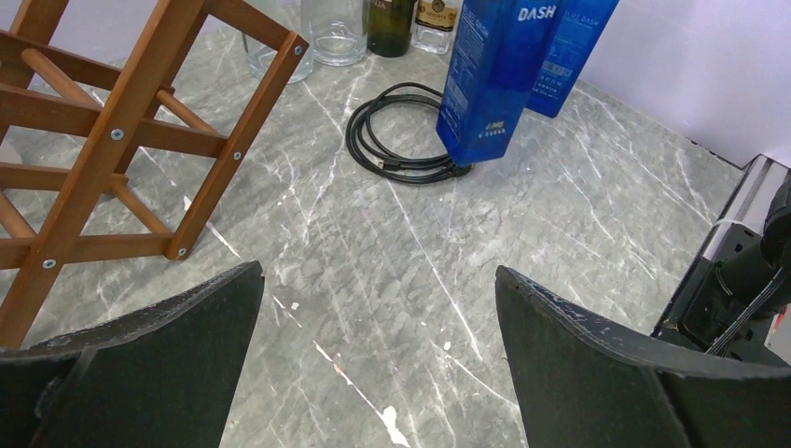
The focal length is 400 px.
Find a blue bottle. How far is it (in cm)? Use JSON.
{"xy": [506, 27], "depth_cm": 29.6}
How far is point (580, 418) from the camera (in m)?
0.082
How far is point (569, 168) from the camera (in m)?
0.525
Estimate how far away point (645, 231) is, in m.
0.476
